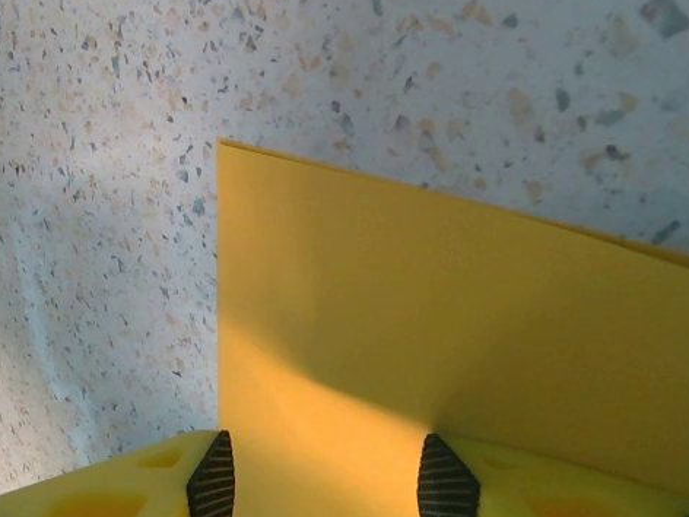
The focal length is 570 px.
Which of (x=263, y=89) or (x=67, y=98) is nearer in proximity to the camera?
(x=263, y=89)

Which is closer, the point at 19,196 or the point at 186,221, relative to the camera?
the point at 186,221

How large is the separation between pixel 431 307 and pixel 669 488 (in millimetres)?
37

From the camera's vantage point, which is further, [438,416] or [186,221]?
[186,221]

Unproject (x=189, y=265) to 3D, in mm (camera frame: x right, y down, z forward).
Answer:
(-33, 1, 120)

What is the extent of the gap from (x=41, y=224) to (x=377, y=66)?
12.0 cm

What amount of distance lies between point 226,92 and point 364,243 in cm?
3.7

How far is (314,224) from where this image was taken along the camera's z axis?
9.4 centimetres

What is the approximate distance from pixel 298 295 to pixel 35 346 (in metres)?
0.13

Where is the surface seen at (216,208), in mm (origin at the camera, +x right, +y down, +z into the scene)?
(-25, -10, 109)

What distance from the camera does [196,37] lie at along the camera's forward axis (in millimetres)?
100

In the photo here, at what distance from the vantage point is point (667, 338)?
0.07m

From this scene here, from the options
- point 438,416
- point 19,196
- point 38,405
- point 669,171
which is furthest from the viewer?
point 38,405

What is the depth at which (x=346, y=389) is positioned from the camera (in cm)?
10.0

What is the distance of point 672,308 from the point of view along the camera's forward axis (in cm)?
6.5

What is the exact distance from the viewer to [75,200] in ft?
0.47

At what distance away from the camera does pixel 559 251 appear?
2.79 inches

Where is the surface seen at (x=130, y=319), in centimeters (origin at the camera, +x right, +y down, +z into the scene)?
(-5.3, 1.5, 14.1)

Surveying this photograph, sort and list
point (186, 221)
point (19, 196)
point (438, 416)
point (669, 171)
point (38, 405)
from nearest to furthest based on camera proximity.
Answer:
point (669, 171) < point (438, 416) < point (186, 221) < point (19, 196) < point (38, 405)

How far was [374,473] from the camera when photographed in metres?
0.10

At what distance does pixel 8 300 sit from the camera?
0.19 metres
